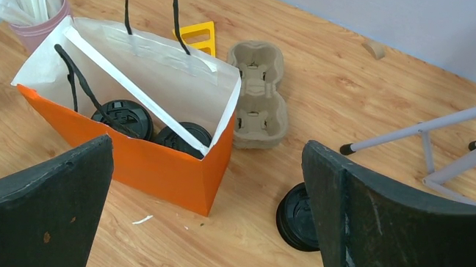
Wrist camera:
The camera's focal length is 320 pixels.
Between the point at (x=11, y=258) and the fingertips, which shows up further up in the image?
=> the fingertips
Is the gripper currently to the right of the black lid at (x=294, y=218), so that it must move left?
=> no
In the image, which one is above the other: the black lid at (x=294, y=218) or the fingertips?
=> the fingertips
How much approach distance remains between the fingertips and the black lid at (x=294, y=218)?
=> 8.3 cm
